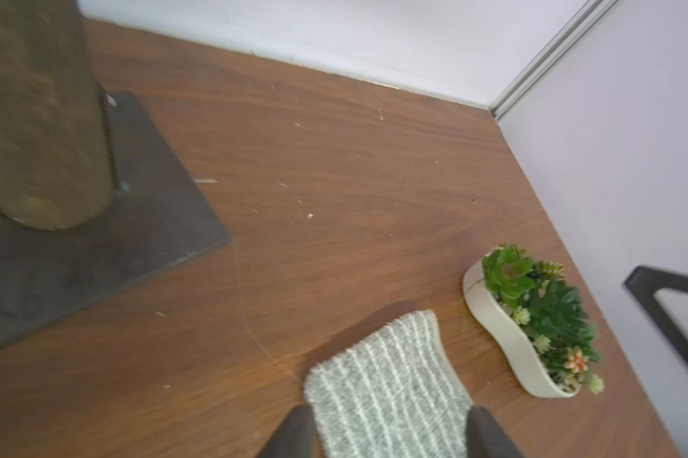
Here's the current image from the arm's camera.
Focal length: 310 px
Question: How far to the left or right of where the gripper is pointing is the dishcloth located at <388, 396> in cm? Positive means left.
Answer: -0.2

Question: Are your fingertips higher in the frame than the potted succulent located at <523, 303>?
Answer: no

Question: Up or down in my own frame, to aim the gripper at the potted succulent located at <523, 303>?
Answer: down

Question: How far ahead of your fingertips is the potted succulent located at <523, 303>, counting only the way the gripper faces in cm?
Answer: 19.0

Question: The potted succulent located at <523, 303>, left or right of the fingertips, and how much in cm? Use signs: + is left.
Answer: -14.2

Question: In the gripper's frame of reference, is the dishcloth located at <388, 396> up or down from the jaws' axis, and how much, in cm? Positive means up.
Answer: -14.9

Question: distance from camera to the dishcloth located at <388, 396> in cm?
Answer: 26.0

